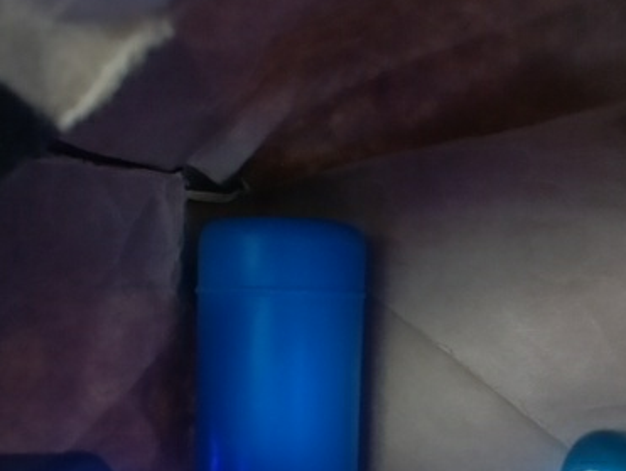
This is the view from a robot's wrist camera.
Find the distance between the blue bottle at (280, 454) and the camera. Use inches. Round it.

4

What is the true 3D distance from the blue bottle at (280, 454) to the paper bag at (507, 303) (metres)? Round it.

0.05

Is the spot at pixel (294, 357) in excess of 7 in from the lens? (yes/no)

no

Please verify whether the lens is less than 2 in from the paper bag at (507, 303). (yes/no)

no

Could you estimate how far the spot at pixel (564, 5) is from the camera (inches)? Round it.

4

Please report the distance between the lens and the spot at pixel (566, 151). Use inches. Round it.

4

